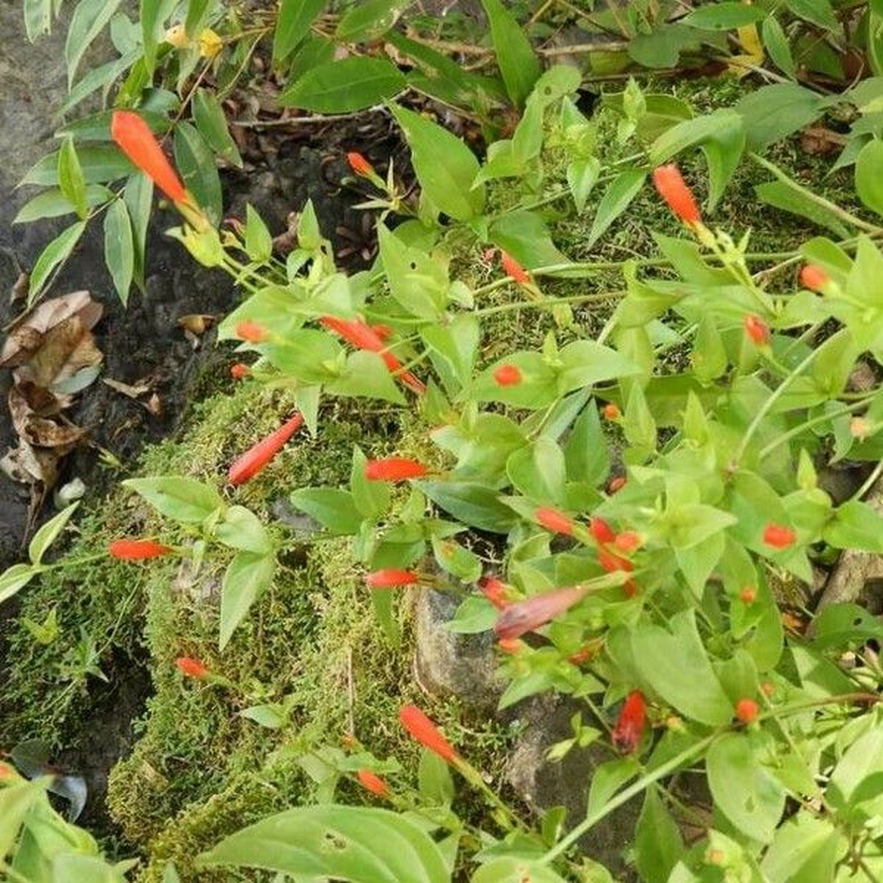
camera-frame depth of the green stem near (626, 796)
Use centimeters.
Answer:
70.6 centimeters
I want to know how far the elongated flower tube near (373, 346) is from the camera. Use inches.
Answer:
31.0 inches
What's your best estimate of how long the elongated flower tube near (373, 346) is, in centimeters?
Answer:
5.3 centimeters
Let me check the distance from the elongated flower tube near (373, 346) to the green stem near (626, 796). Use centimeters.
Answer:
21.5 centimeters
